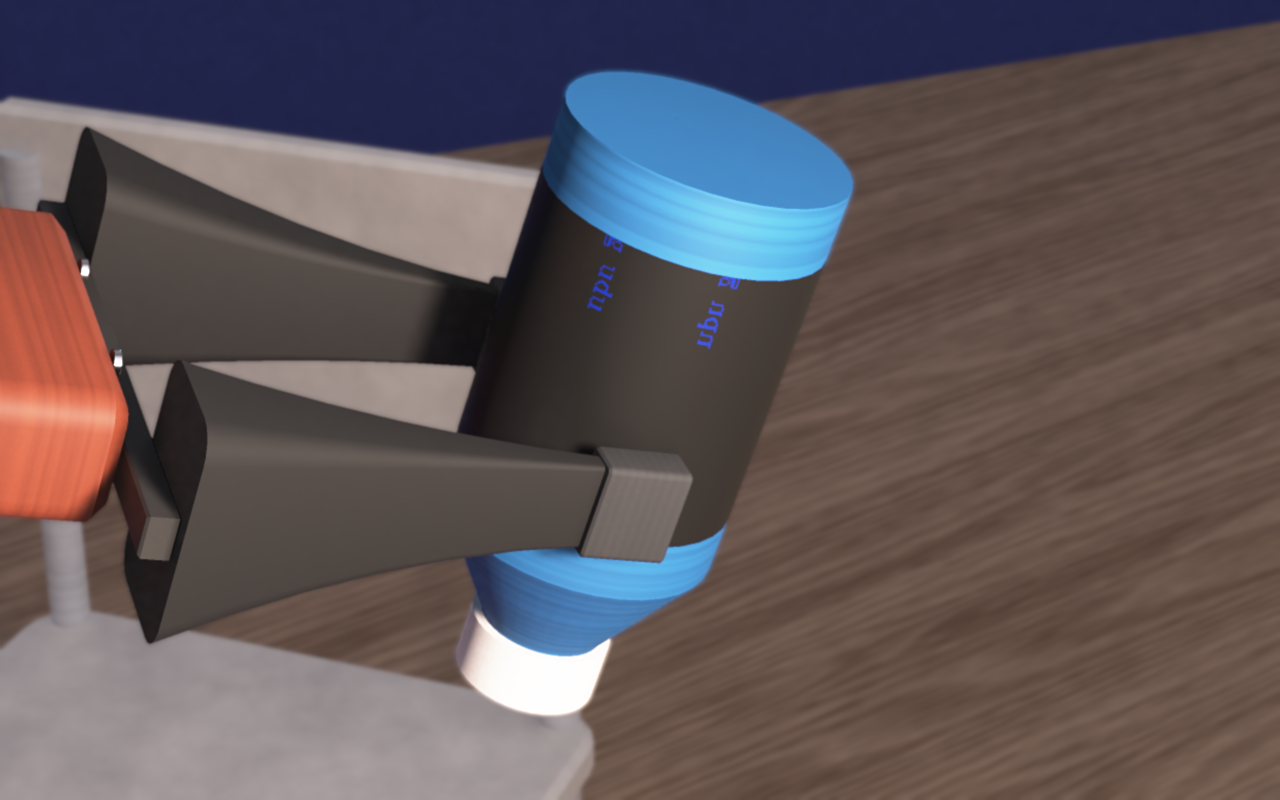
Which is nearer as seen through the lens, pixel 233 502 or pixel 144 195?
pixel 233 502

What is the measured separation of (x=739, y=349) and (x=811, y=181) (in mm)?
35

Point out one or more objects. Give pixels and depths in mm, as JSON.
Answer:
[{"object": "bottle", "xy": [640, 346], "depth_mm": 492}]

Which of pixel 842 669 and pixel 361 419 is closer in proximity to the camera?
pixel 361 419

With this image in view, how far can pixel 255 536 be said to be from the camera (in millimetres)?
448

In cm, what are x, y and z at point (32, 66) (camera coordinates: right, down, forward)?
(-85.1, -46.7, 371.0)

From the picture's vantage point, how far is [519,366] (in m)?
0.506

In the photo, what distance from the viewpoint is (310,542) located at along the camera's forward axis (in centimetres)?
45.8

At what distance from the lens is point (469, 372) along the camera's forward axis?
1.703m

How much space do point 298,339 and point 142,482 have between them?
0.308 ft

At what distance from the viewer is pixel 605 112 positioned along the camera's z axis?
0.499 metres

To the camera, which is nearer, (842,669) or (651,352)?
(651,352)

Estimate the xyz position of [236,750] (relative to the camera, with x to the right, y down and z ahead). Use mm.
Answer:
(-268, 233, 1762)

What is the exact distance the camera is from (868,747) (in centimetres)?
259.0

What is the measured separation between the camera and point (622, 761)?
8.422 ft

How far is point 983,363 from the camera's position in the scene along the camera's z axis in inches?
132.92

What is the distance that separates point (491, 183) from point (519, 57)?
242.2 centimetres

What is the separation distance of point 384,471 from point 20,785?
1.336 m
